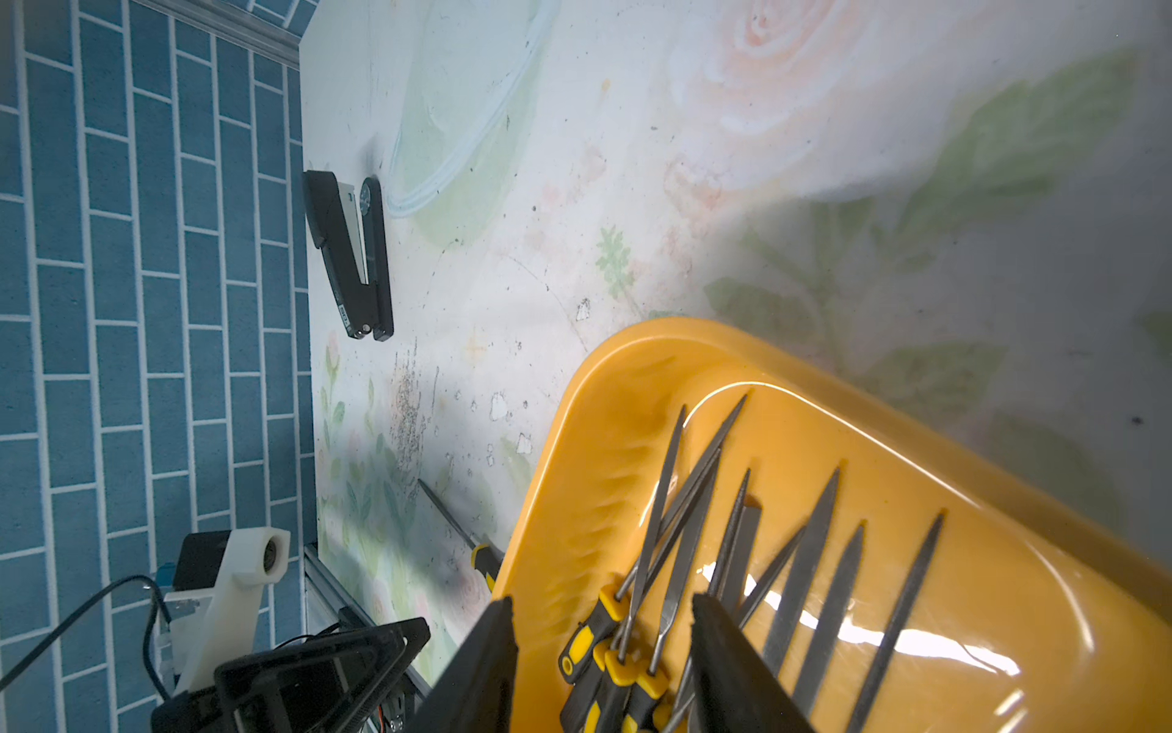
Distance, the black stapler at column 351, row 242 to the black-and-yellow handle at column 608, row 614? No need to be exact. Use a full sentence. A string stretched from the black stapler at column 351, row 242 to the black-and-yellow handle at column 608, row 614 would measure 38 centimetres.
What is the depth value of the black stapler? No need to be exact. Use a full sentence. Relative to the camera, the black stapler sits at a depth of 39 centimetres.
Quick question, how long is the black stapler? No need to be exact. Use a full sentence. Judging from the image, the black stapler is about 14 centimetres long.
